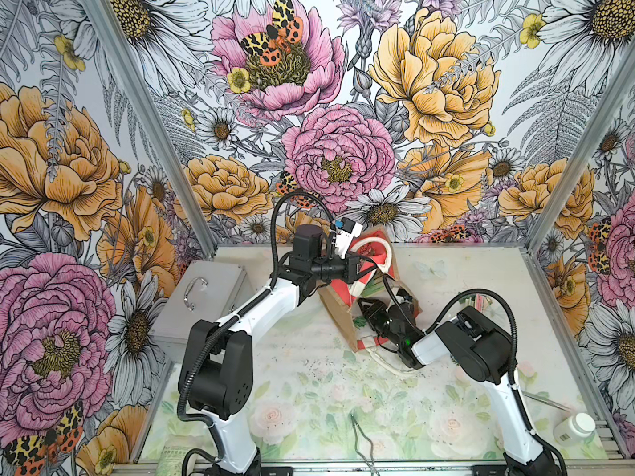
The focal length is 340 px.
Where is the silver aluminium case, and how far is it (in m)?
(223, 287), 0.914 m
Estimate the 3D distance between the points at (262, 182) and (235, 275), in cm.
32.4
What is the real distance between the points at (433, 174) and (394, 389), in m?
0.655
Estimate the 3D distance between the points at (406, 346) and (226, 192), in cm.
75.1
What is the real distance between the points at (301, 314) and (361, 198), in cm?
42.3
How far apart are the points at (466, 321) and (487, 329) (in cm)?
5.6
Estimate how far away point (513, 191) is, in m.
1.100
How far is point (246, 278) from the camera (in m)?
0.979
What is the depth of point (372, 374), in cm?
92.4
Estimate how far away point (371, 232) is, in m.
1.017
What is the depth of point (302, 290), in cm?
67.7
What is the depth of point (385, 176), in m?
1.059
